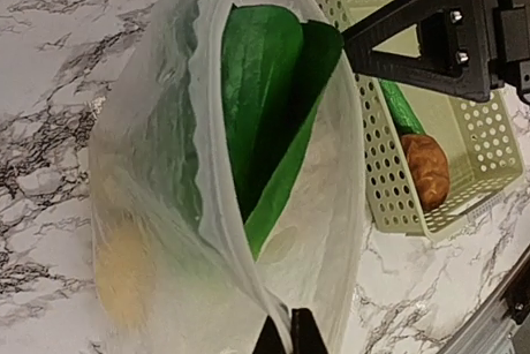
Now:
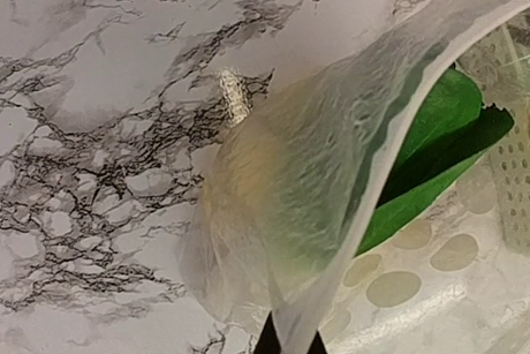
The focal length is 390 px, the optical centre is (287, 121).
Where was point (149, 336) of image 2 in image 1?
[49, 335]
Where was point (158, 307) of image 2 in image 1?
[55, 304]
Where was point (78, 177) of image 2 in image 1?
out of view
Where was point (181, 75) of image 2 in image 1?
[67, 80]
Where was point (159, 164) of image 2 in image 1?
[48, 163]
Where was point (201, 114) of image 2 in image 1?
[85, 116]
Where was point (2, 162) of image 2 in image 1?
out of view
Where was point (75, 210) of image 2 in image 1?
out of view
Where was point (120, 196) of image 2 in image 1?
[13, 196]
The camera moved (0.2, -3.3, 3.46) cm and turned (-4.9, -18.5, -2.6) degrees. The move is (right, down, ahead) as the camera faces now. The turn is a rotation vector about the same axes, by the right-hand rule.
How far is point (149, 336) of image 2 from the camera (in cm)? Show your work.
Same point in image 1: (49, 335)
Lens distortion: too large to triangulate
Depth ≈ 27.9 cm
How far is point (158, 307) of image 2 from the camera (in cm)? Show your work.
Same point in image 1: (55, 304)
Lens distortion: too large to triangulate
Depth ≈ 28.5 cm
